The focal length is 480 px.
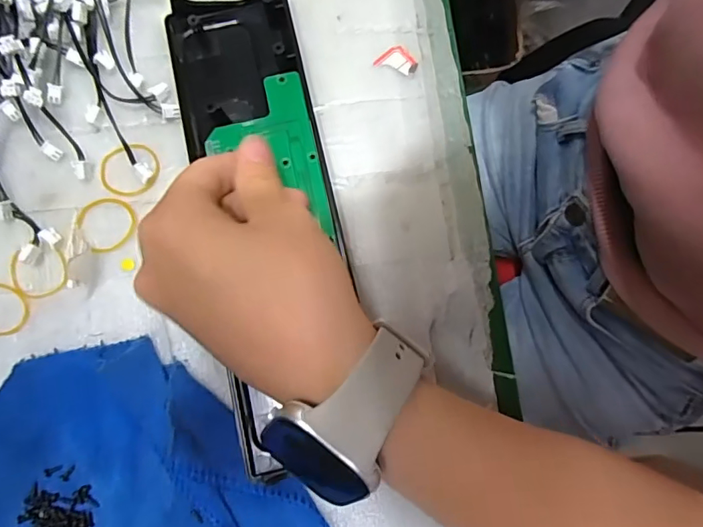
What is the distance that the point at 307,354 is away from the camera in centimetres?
15.5

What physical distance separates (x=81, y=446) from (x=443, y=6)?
299mm

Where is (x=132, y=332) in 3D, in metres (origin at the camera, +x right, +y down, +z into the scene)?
(-0.108, 0.034, 0.238)

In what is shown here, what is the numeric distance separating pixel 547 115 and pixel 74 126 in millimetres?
361

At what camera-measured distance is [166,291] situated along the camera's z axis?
0.17 metres

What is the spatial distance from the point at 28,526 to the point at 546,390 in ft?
1.33

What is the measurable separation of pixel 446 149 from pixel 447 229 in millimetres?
44

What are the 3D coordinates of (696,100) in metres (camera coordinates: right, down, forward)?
(0.163, -0.077, 0.227)

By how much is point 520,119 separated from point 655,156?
22.9 cm

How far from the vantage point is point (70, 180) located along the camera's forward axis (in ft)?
0.83

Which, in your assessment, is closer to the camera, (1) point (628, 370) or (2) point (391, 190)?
(2) point (391, 190)

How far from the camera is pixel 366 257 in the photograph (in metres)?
0.24

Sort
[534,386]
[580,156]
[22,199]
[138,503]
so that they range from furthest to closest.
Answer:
[534,386] → [580,156] → [22,199] → [138,503]

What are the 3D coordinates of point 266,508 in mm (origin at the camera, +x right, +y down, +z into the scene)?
(-39, 111, 219)

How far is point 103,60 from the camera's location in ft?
0.85

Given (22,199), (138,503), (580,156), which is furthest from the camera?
(580,156)

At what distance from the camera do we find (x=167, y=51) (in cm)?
27.1

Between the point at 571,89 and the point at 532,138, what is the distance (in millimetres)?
53

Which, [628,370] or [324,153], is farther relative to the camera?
[628,370]

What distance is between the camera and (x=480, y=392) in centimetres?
23.7

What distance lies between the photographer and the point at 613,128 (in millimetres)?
297

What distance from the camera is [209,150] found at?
0.24 meters
